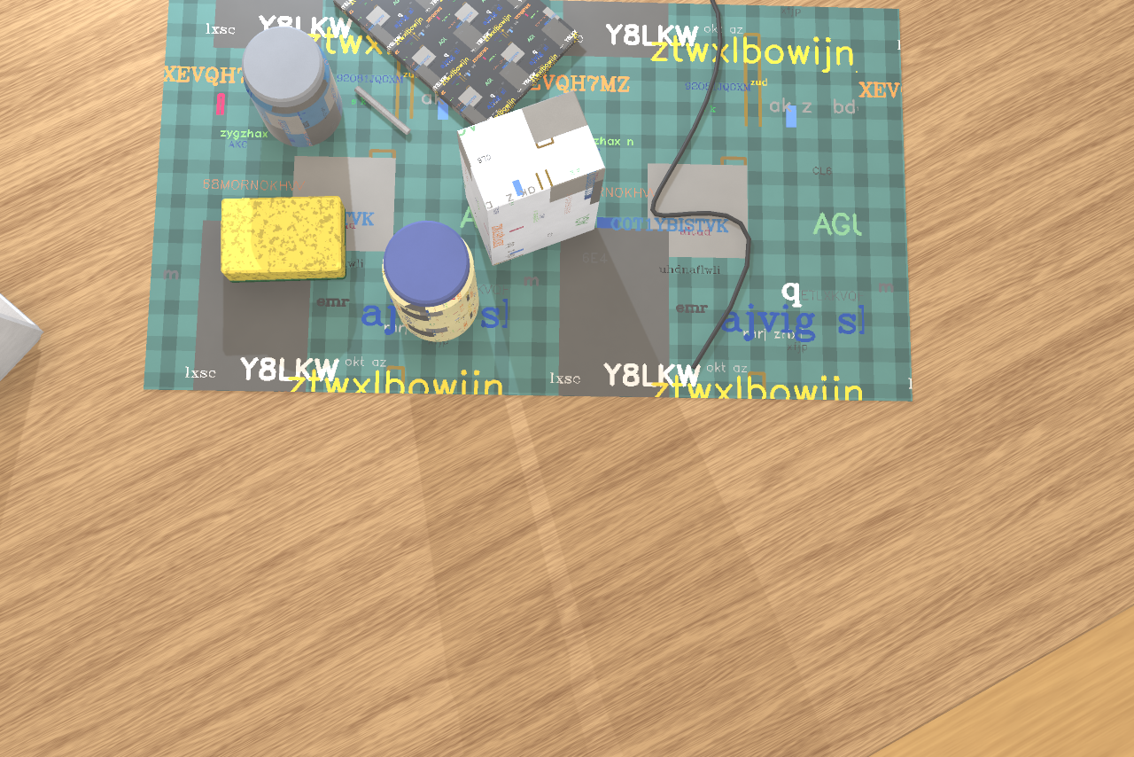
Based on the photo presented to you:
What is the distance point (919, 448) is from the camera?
43.33 inches

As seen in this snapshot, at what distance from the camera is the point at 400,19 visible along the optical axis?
3.732 feet

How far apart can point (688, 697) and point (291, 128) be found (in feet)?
1.866

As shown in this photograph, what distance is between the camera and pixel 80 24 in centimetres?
113.9

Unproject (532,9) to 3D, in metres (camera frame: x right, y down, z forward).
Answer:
(-0.030, -0.324, 1.143)

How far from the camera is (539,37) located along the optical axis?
1.139 m

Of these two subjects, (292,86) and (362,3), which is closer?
(292,86)

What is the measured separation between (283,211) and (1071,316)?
67.7cm

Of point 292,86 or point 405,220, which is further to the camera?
point 405,220

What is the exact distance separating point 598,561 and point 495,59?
0.441 m

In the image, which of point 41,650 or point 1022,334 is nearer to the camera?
point 41,650

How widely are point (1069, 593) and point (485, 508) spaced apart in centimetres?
49.2

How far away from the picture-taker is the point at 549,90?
114.2cm

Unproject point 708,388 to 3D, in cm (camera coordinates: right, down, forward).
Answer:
(12.0, 0.9, 110.2)

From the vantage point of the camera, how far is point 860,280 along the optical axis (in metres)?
1.122

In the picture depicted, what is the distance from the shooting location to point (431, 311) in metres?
0.983

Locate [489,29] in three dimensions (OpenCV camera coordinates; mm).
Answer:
(-68, -305, 1139)

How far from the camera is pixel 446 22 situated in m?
1.138

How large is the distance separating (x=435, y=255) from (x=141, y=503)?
33.4 centimetres

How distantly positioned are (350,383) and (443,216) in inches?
6.46

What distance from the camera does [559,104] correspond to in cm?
96.9
